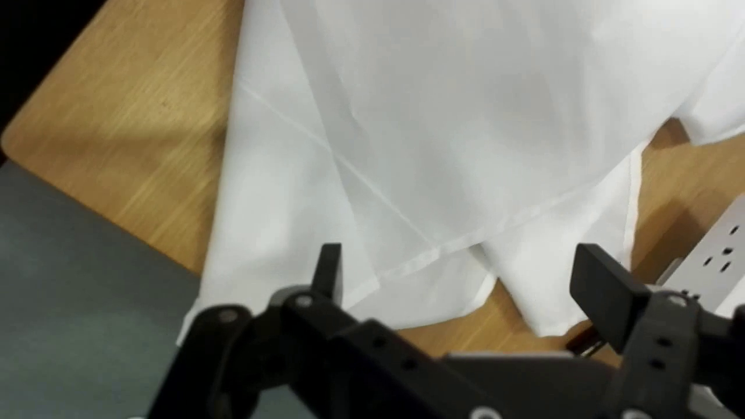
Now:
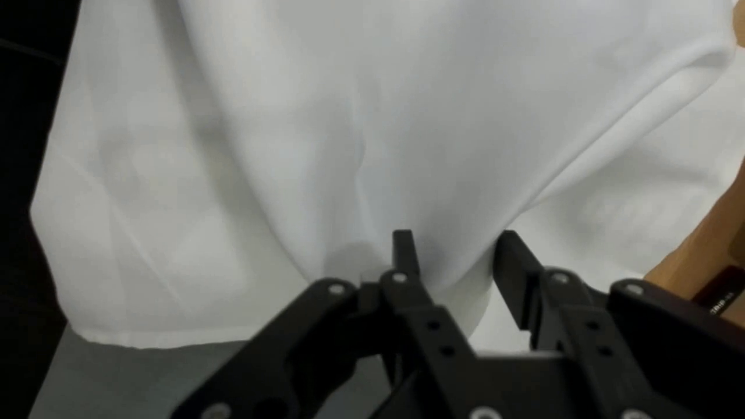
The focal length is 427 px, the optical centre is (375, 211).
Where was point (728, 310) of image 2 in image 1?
[596, 354]
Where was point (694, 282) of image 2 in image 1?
[576, 329]
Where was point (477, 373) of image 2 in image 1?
on the gripper
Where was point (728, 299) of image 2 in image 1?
[597, 348]
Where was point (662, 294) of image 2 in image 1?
on the gripper
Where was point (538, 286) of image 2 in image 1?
on the gripper
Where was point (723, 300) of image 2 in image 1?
[593, 348]
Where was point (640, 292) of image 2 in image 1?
on the gripper
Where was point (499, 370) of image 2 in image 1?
on the gripper
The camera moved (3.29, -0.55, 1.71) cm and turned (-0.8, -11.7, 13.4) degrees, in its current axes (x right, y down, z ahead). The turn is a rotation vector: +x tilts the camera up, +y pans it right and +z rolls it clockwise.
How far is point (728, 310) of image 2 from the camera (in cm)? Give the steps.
In image 1: (596, 354)
Lens distortion: small
With the camera's turn undone = (596, 354) rotated by (0.8, 11.7, -13.4) degrees = (752, 294)
Shift in x = 752 - 728 = 24 px
Pixels from centre = 752 - 375 = 377 px
Depth = (focal length * move right - pixels from centre * move ahead) / shift = (427 * 3.29 - 377 * 1.71) / 24 = (1404.83 - 644.67) / 24 = 760.16 / 24 = 31.7 cm
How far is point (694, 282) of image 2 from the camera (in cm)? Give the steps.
In image 1: (576, 329)
Lens distortion: small
With the camera's turn undone = (576, 329) rotated by (0.8, 11.7, -13.4) degrees = (720, 271)
Shift in x = 720 - 694 = 26 px
Pixels from centre = 720 - 375 = 345 px
Depth = (focal length * move right - pixels from centre * move ahead) / shift = (427 * 3.29 - 345 * 1.71) / 26 = (1404.83 - 589.95) / 26 = 814.88 / 26 = 31.3 cm
